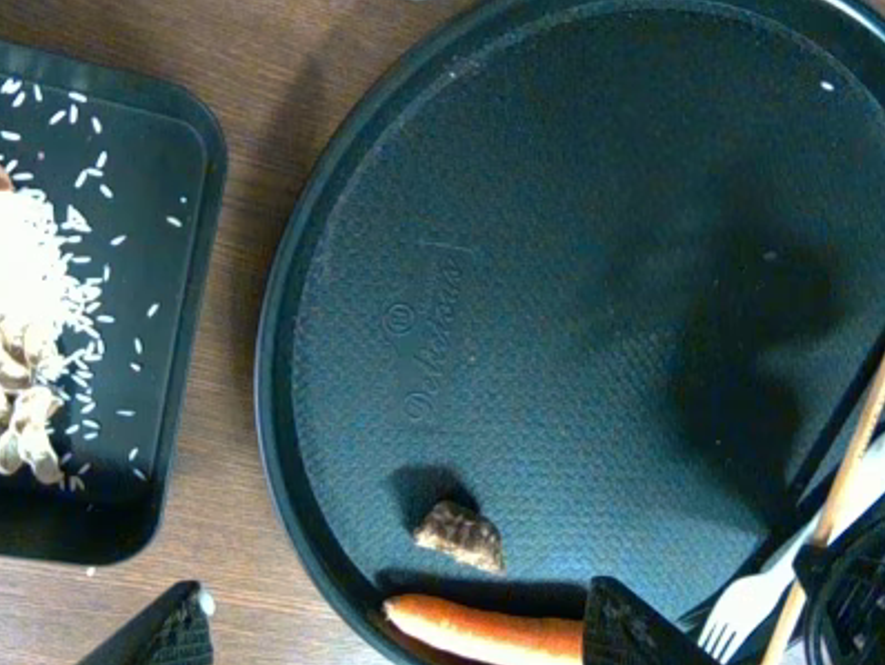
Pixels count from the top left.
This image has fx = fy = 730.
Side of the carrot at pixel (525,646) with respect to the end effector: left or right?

right

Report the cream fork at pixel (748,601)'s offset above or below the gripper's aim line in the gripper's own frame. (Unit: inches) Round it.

down 9

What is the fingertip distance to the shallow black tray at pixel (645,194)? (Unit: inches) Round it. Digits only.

11

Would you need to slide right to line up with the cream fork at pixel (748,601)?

yep

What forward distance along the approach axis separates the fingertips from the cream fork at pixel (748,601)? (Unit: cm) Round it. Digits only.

22

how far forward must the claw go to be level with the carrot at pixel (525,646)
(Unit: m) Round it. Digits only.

0.18

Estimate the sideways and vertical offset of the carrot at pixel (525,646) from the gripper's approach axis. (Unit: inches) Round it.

right 2 and down 8

